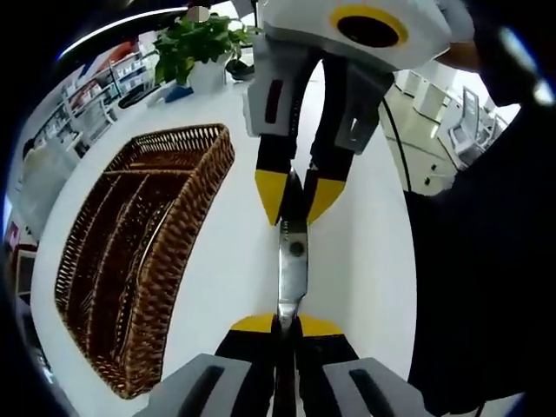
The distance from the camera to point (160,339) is 12.2 centimeters.
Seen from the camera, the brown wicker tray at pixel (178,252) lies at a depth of 15.8 centimeters.
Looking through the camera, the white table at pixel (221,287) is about 16.4 centimeters away.
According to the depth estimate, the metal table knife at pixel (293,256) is 13.1 centimeters from the camera.
